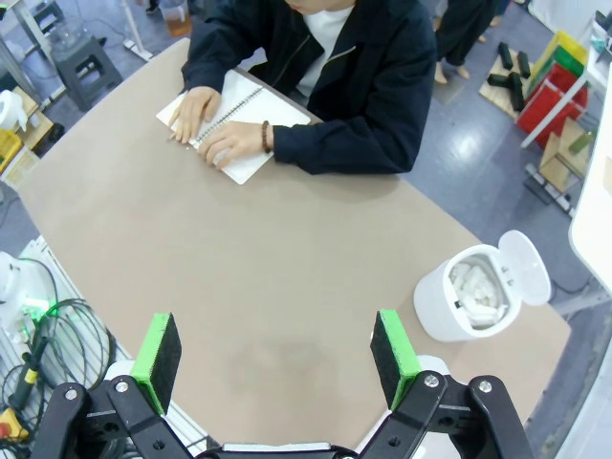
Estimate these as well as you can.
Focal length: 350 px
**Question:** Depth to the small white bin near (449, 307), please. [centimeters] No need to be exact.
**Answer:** Roughly 46 cm.

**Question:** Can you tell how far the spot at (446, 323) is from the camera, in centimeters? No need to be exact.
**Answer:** Roughly 49 cm.

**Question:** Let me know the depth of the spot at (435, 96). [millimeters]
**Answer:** Roughly 1884 mm.

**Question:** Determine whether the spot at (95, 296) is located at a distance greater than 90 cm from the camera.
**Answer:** No.

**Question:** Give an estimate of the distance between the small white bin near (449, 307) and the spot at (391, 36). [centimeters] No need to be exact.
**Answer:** Roughly 47 cm.

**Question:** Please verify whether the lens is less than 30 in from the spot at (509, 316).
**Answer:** Yes.

